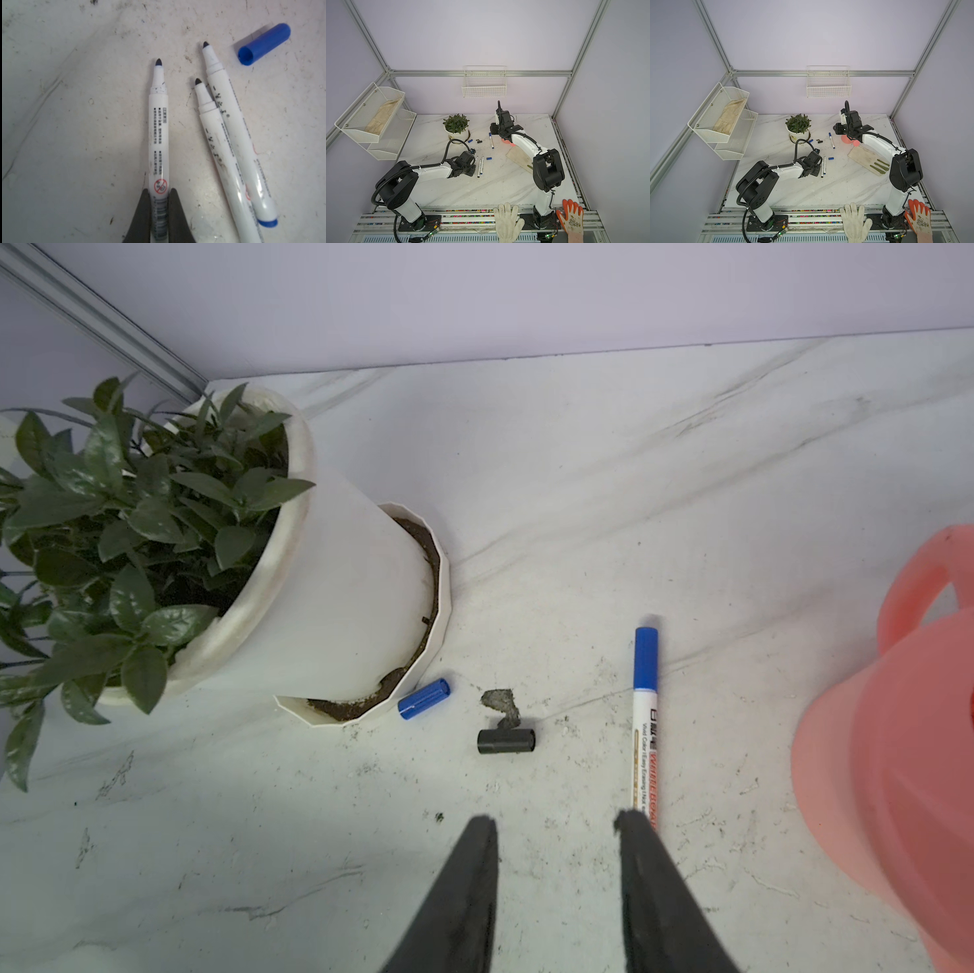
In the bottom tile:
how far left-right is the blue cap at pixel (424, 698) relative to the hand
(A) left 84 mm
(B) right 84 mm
(A)
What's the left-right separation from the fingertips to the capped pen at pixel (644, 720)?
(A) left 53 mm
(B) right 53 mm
(B)
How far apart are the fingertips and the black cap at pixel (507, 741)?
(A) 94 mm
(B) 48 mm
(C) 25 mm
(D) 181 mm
(D)
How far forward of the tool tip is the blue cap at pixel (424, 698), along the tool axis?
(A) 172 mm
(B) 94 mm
(A)
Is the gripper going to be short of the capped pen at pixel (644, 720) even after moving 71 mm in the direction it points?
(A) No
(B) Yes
(B)
